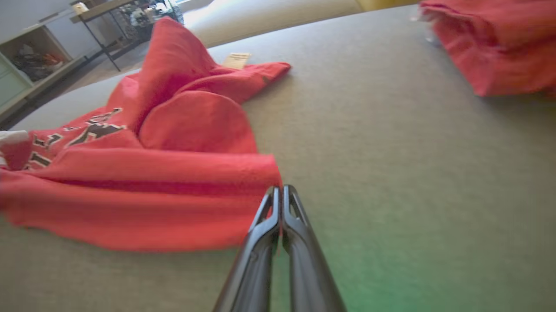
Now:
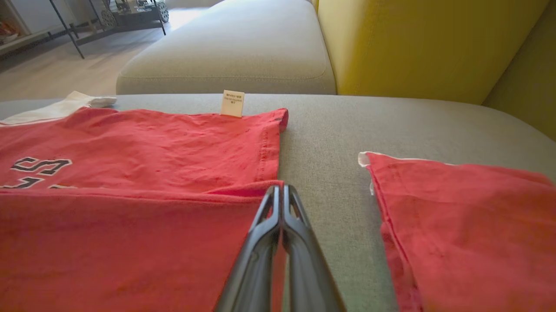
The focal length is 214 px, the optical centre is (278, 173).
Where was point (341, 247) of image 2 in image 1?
[414, 70]
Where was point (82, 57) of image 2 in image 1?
[119, 70]
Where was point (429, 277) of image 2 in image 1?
[498, 15]
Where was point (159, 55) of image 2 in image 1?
[197, 28]
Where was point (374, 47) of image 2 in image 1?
out of view
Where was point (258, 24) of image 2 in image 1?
out of view
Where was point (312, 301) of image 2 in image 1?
on the gripper
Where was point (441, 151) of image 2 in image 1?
hidden
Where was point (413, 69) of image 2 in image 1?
out of view
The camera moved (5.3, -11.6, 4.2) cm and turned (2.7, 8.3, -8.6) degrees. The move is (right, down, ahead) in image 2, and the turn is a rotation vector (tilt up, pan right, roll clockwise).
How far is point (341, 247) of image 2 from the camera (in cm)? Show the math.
In image 1: (414, 70)
Lens distortion: small
Without the rotation = (414, 70) rotated by (-2.7, -8.3, 8.6) degrees = (383, 107)
Shift in y = 107 - 247 = -140 px
Pixels from centre = 107 - 173 = -66 px
Depth = (focal length * move down - pixels from centre * move ahead) / shift = (214 * (-11.6) - (-66) * 4.2) / (-140) = (-2482.4 - (-277.2)) / (-140) = -2205.2 / (-140) = 15.8 cm
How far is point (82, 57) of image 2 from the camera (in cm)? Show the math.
In image 1: (119, 70)
Lens distortion: too large to triangulate
Depth: about 161.7 cm
